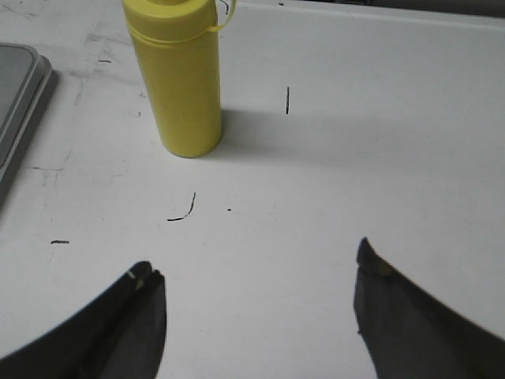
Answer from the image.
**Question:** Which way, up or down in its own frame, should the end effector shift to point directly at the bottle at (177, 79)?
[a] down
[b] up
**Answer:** b

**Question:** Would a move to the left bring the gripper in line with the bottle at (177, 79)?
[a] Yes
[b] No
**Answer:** a

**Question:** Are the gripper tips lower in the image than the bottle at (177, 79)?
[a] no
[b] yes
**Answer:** b

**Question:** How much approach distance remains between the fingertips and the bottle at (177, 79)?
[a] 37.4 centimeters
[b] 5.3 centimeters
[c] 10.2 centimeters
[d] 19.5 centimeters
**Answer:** d

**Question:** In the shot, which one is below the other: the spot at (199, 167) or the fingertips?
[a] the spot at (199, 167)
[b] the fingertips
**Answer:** b

